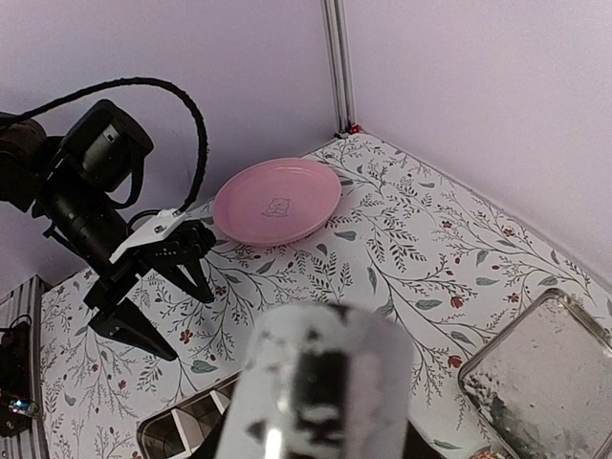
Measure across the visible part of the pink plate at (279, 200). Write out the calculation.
Actual size ≈ 19.6 cm
Opposite edges: (215, 223), (338, 181)
Apparent size = √((338 - 215)² + (223 - 181)²) = 130 px
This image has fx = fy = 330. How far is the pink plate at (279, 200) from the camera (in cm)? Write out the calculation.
Depth = focal length · actual size / apparent size = 330 · 19.6 / 130 = 49.8 cm
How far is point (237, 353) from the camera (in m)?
0.34
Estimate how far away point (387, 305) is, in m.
0.35
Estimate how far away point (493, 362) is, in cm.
27.8
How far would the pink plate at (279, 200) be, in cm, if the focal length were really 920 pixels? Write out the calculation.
Depth = focal length · actual size / apparent size = 920 · 19.6 / 130 = 138.7 cm
